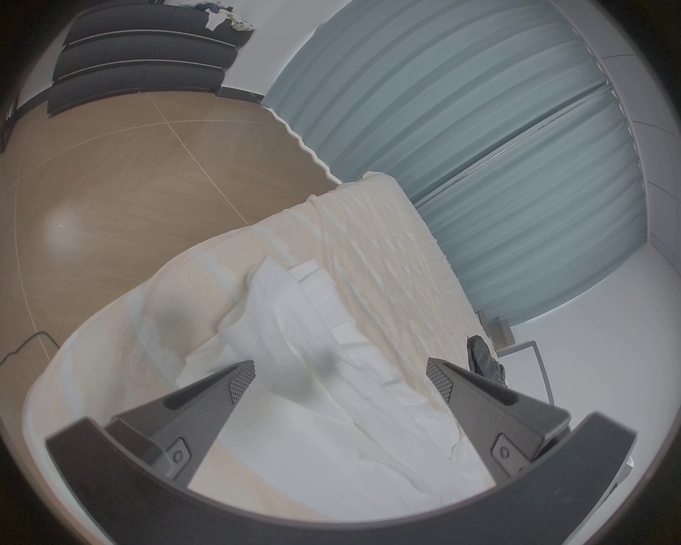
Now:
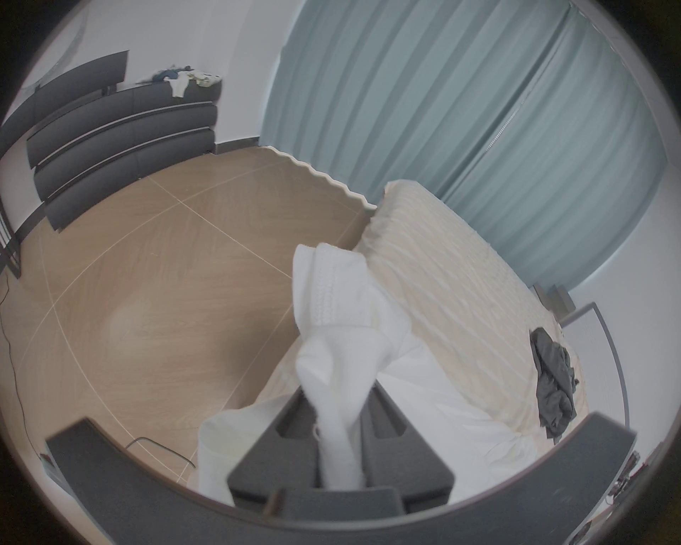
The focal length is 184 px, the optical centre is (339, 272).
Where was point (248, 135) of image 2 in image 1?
[253, 91]
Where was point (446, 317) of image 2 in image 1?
[384, 266]
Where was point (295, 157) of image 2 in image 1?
[290, 126]
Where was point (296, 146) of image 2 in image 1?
[295, 117]
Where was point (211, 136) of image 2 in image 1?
[220, 77]
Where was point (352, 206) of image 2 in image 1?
[327, 185]
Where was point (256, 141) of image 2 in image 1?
[260, 99]
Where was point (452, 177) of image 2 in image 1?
[428, 188]
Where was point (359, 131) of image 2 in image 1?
[357, 120]
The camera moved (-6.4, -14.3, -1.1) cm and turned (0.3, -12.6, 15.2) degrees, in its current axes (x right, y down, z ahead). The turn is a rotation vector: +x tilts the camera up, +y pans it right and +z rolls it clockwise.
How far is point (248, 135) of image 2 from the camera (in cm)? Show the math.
Match in image 1: (253, 91)
Lens distortion: too large to triangulate
Estimated depth ≈ 124.5 cm
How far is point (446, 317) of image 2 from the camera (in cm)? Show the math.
Match in image 1: (384, 266)
Lens distortion: too large to triangulate
Estimated depth ≈ 35.8 cm
